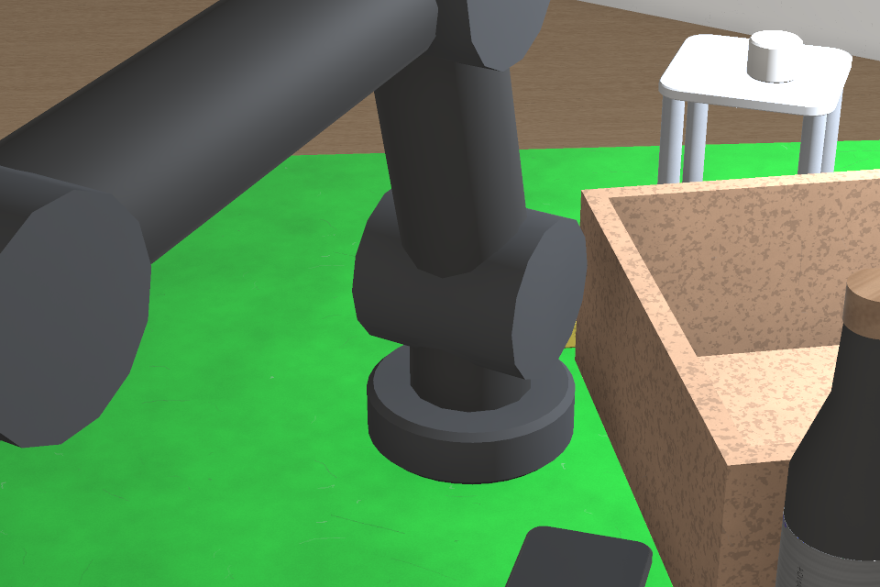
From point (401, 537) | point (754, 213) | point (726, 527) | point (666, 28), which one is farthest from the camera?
point (666, 28)

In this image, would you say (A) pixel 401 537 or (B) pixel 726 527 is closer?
(B) pixel 726 527

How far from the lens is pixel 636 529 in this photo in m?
0.934

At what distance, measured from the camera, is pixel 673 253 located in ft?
3.451

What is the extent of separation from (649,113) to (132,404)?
2366 mm

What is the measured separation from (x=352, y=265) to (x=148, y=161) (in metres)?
0.564

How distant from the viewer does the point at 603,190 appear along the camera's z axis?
103.6cm

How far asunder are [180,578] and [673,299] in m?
0.360

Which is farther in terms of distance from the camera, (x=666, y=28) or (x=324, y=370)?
(x=666, y=28)

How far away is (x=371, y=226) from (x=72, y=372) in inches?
14.34

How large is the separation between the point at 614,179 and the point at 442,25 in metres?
0.557

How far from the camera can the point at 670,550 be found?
89.0 cm

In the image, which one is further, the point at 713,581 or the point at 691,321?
the point at 691,321

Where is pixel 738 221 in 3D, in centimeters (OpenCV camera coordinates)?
(18.3, -4.4, 104.8)

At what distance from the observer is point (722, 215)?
1.045m

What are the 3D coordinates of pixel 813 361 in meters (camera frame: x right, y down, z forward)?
(0.237, 0.043, 1.084)

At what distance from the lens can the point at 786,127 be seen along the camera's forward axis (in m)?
3.234

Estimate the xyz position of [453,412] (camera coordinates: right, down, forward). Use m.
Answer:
(0.008, 0.068, 0.975)

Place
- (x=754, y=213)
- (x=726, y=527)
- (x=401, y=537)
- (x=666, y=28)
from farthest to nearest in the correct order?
(x=666, y=28) → (x=754, y=213) → (x=401, y=537) → (x=726, y=527)

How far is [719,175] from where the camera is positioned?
4.403 feet

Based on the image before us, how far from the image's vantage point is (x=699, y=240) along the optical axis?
105.0cm

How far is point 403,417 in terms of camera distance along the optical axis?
970 millimetres

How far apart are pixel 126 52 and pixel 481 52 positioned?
2.912 m
